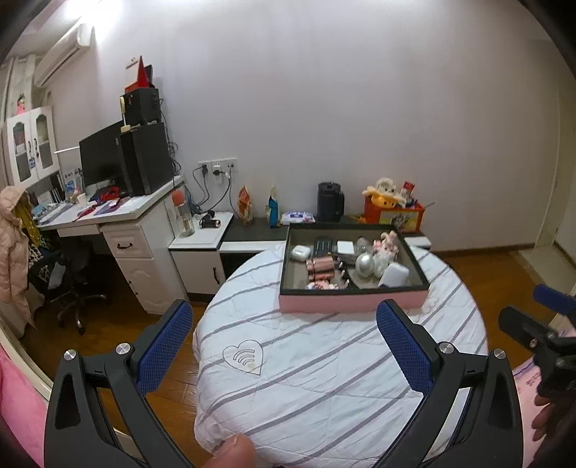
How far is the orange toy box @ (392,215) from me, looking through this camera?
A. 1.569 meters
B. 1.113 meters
B
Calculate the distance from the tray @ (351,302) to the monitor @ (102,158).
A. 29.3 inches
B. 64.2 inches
B
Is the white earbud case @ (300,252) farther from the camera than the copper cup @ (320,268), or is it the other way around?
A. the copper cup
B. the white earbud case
B
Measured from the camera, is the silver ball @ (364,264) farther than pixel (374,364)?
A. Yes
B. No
A
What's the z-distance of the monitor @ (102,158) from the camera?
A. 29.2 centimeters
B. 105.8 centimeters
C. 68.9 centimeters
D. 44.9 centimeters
B
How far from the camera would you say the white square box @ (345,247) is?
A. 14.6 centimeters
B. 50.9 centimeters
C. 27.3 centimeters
B
